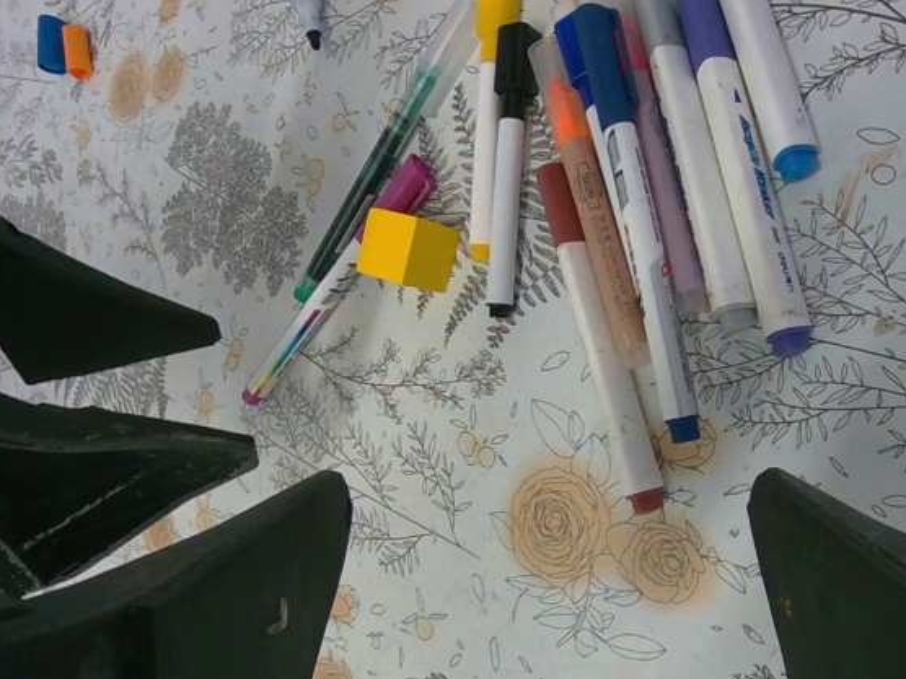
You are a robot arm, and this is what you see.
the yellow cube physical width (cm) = 3.5
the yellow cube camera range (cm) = 25.6
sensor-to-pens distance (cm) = 21.4
